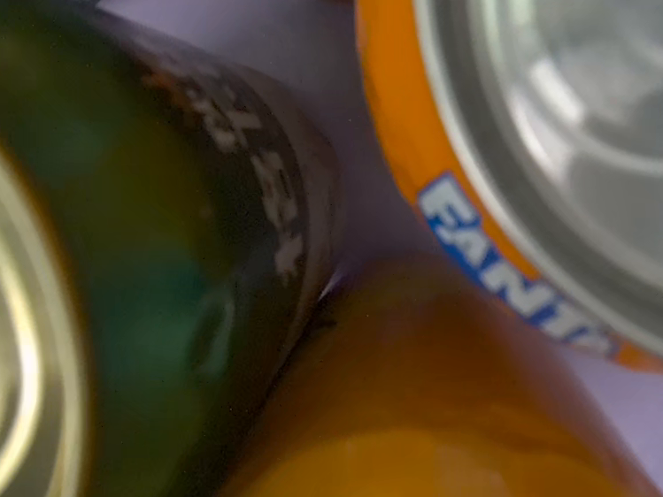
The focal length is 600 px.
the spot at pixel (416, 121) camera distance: 45 millimetres
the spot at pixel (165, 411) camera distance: 53 millimetres
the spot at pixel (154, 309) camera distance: 50 millimetres
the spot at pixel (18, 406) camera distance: 46 millimetres
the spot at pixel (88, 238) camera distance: 45 millimetres
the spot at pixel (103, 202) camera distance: 47 millimetres
